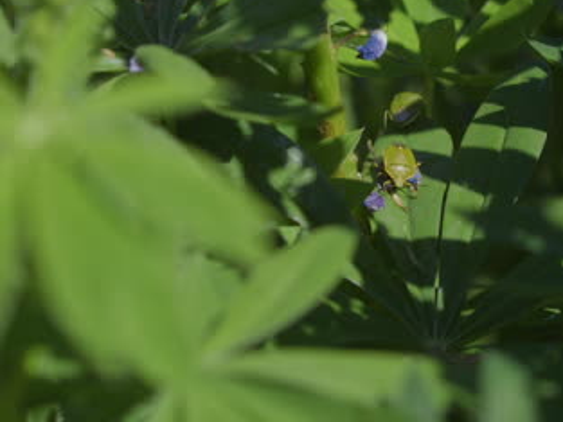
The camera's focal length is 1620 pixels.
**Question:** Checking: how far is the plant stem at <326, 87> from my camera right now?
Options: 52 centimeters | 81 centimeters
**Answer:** 52 centimeters

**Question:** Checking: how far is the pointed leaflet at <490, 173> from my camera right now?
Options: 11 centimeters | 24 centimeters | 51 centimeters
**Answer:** 51 centimeters

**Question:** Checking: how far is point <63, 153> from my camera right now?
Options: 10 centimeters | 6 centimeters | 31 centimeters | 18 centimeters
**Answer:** 31 centimeters

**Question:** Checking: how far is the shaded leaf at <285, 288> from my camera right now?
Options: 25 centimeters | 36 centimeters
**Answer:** 36 centimeters

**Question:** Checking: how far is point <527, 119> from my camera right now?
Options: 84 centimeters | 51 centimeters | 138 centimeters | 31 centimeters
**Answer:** 51 centimeters

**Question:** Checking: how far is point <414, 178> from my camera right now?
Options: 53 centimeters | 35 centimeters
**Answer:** 53 centimeters

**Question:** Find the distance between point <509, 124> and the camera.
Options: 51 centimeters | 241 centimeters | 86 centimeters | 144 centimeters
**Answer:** 51 centimeters

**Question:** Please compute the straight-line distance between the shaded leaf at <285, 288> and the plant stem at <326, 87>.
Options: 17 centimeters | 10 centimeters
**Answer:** 17 centimeters

